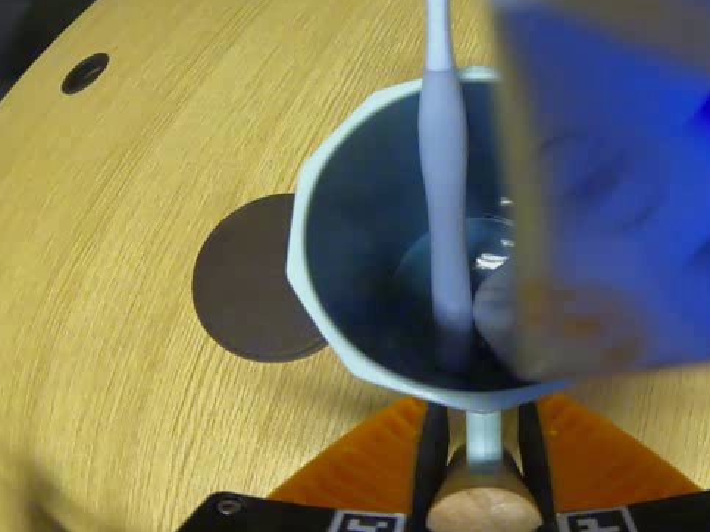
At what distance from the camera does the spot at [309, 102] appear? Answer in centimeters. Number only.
30.1

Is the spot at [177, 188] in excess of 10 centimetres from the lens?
yes

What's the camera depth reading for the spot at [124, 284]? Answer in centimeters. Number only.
28.2

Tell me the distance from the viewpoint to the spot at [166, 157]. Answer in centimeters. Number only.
31.4

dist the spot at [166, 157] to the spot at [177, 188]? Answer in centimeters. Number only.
3.4

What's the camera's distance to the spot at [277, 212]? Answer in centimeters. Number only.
27.2

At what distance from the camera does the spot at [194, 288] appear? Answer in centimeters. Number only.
26.5

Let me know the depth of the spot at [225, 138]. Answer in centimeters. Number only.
30.7

